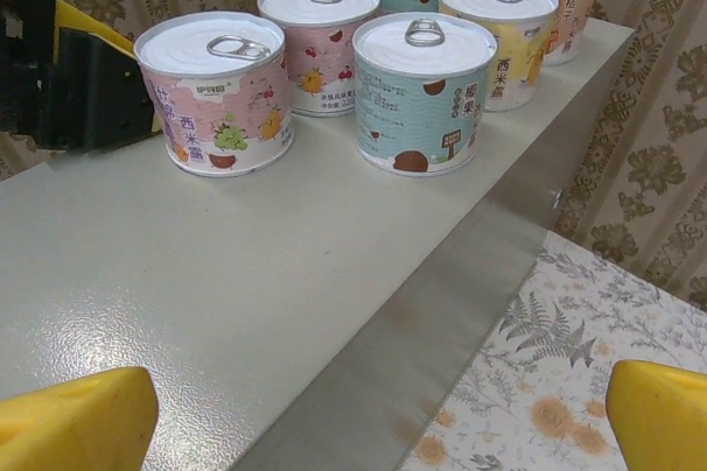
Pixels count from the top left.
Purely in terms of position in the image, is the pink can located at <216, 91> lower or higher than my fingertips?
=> higher
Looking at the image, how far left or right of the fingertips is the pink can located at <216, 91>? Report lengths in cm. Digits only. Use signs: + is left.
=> +7.7
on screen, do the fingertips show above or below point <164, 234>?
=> below
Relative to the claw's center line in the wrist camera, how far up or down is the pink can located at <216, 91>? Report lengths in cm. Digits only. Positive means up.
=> +3.3
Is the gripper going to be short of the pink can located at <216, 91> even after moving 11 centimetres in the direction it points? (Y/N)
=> Y
